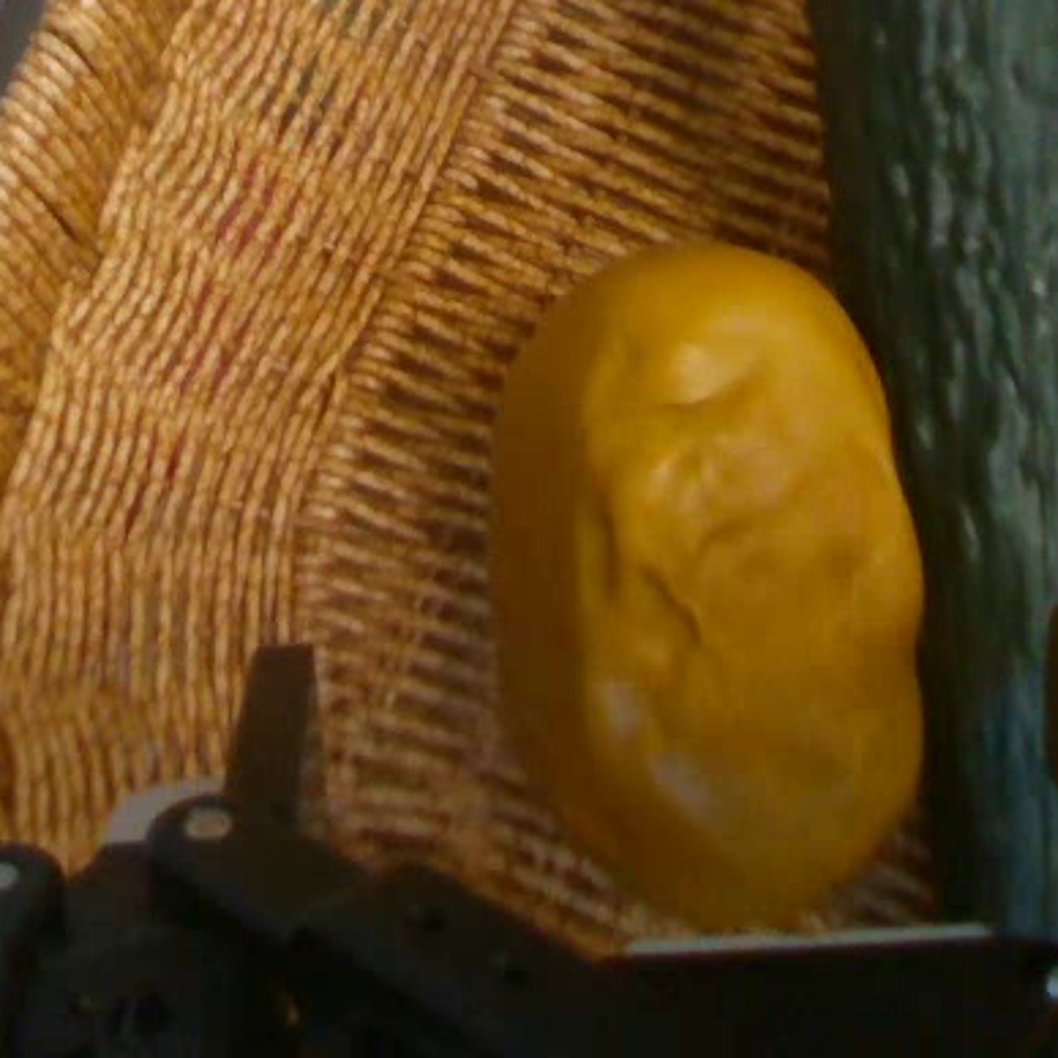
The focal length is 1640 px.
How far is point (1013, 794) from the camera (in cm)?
22.1
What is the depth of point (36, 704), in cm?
24.6
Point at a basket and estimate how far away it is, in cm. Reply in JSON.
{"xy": [184, 380], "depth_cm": 27.0}
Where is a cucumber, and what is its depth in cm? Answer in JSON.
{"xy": [963, 295], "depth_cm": 22.4}
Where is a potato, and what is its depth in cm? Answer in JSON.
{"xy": [707, 582], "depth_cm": 21.4}
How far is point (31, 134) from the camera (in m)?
0.241
